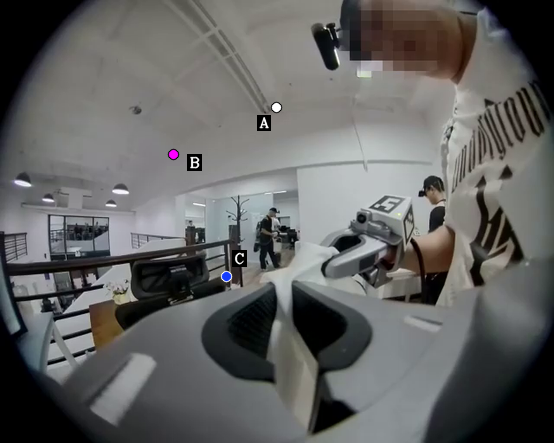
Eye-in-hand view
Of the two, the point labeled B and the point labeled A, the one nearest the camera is the point labeled A.
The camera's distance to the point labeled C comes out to 223 centimetres.
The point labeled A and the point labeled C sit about 332 centimetres from each other.
